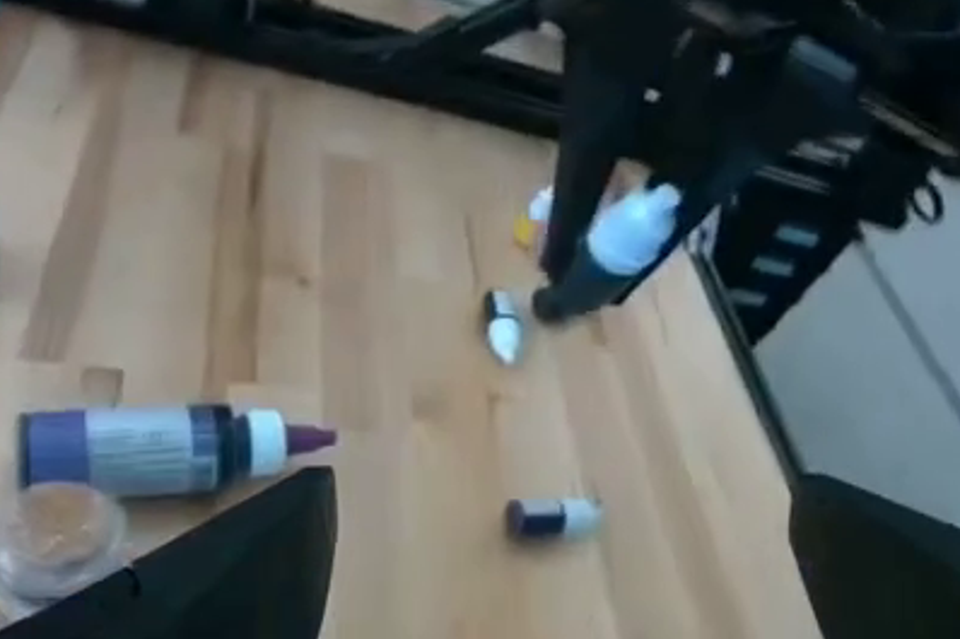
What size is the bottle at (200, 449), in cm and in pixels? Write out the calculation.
True span: about 11.5 cm
Edges: (17, 455), (326, 446)
Span in pixels = sqrt((326 - 17)^2 + (455 - 446)^2) = 309 px
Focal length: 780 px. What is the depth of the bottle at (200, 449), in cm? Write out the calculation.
Distance from the camera = focal length * true span / span in pixels = 780 * 11.5 / 309 = 29.0 cm
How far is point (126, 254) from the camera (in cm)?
39.0
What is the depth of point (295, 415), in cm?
36.6
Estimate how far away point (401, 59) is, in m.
0.56
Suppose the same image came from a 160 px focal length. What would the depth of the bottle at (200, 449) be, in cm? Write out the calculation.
Distance from the camera = focal length * true span / span in pixels = 160 * 11.5 / 309 = 6.0 cm
